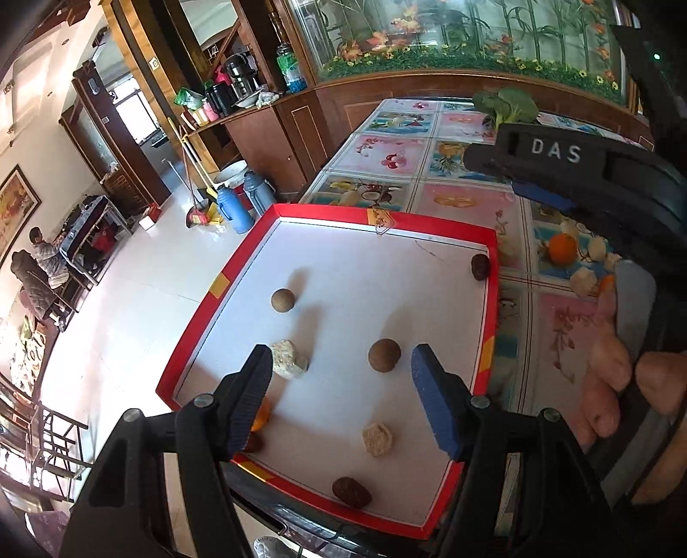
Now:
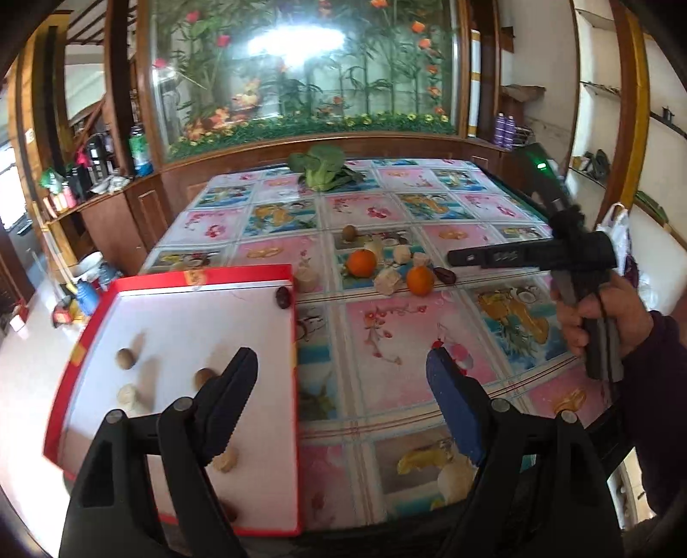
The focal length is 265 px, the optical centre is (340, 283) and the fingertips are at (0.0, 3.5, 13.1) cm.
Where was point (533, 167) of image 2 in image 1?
out of view
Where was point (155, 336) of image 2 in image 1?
[319, 278]
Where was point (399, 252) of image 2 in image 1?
[596, 247]
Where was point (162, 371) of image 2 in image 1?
[325, 324]
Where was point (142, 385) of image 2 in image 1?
[299, 338]
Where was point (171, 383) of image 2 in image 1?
[337, 344]
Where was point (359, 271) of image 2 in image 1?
[559, 259]
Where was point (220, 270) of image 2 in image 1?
[411, 216]
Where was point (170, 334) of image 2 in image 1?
[338, 279]
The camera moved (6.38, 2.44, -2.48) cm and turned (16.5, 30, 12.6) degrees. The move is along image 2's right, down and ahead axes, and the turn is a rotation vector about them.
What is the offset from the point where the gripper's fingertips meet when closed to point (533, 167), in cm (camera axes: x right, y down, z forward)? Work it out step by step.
In image 1: out of view, so can't triangulate
Estimated depth ~ 15.0 cm
Right of the camera ~ 14.9 cm
Down from the camera ~ -9.0 cm
Offset = (right, down, depth) - fingertips = (14.9, -9.0, 15.0) - (0.0, 3.5, 13.1) = (14.9, -12.5, 1.9) cm
Between the fingers? no
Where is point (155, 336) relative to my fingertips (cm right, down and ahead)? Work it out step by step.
In image 1: (319, 278)
Lens distortion: too large to triangulate
Estimated depth ~ 22.7 cm
Right of the camera ~ -19.8 cm
Down from the camera ~ 5.7 cm
Offset = (right, down, depth) - fingertips = (-19.8, 5.7, 22.7) - (0.0, 3.5, 13.1) = (-19.8, 2.2, 9.6) cm
Between the fingers? no
